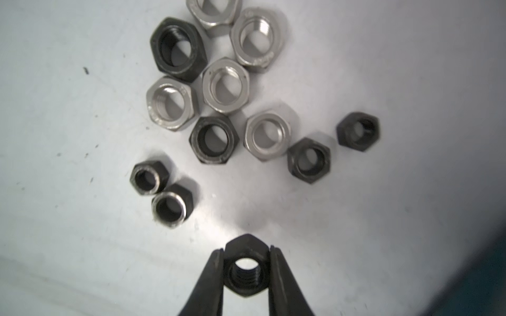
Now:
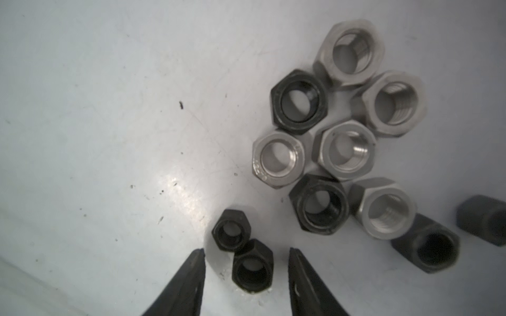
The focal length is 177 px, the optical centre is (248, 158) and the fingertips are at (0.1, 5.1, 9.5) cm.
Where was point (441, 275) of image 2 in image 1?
[320, 183]
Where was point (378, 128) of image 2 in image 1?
[245, 61]
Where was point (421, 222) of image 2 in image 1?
[299, 141]
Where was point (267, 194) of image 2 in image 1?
[176, 140]
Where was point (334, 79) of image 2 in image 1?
[201, 21]
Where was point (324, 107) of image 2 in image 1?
[196, 49]
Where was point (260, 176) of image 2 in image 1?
[157, 122]
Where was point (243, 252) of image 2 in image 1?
[160, 194]
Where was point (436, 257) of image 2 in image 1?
[313, 169]
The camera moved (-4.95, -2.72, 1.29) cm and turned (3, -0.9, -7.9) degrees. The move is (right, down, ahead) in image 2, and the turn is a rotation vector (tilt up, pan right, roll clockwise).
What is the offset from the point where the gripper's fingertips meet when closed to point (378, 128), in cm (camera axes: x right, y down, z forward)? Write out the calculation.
In image 1: (245, 61)
Lens distortion: small
Without the rotation = (245, 61) rotated by (-3, 0.9, 7.9) degrees = (260, 73)
Shift in x = 260 - 378 = -118 px
Pixels from centre = 260 - 248 = 12 px
Depth = (focal length * move right - pixels from centre * move ahead) / shift = (177 * (-4.95) - 12 * 1.29) / (-118) = (-876.15 - 15.48) / (-118) = -891.63 / (-118) = 7.6 cm
Right of the camera = (x - centre x) * depth / focal length = (378 - 248) * 7.6 / 177 = 5.6 cm
Down from the camera = (y - centre y) * depth / focal length = (128 - 158) * 7.6 / 177 = -1.3 cm
Offset = (right, down, depth) - fingertips = (5.6, -1.3, 7.6) - (0.1, 5.1, 9.5) = (5.5, -6.4, -1.9) cm
Would closing now pinch that exact spot? no
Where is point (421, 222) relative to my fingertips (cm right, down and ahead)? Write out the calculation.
In image 1: (299, 141)
Lens distortion: small
Without the rotation = (299, 141) rotated by (-3, 0.9, 7.9) degrees = (303, 158)
Shift in x = 303 - 421 = -118 px
Pixels from centre = 303 - 248 = 55 px
Depth = (focal length * move right - pixels from centre * move ahead) / shift = (177 * (-4.95) - 55 * 1.29) / (-118) = (-876.15 - 70.95) / (-118) = -947.1 / (-118) = 8.0 cm
Right of the camera = (x - centre x) * depth / focal length = (421 - 248) * 8.0 / 177 = 7.8 cm
Down from the camera = (y - centre y) * depth / focal length = (222 - 158) * 8.0 / 177 = 2.9 cm
Offset = (right, down, depth) - fingertips = (7.8, 2.9, 8.0) - (0.1, 5.1, 9.5) = (7.7, -2.2, -1.5) cm
Would closing now pinch that exact spot? no
